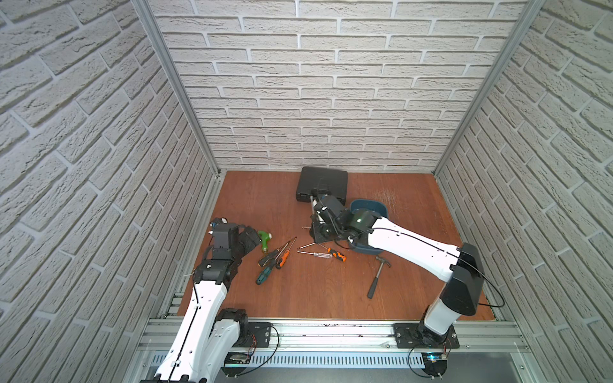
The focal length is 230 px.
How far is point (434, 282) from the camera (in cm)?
87.0
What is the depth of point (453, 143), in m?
1.095
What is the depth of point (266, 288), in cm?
85.5
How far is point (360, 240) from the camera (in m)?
0.564
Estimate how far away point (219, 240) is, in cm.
58.9
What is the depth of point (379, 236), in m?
0.521
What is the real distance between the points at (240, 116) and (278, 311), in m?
0.810
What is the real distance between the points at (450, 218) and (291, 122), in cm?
84.8
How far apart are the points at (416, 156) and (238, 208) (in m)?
0.928
